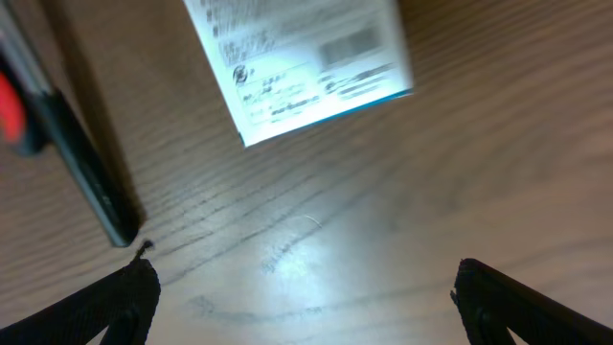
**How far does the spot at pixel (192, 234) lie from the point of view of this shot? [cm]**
17.4 cm

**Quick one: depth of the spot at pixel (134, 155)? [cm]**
15.7 cm

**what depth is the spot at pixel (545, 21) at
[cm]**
14.1 cm

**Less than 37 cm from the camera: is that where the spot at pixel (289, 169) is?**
yes

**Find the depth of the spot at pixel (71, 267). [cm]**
17.8 cm

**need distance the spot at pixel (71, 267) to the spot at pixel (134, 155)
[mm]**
83 mm

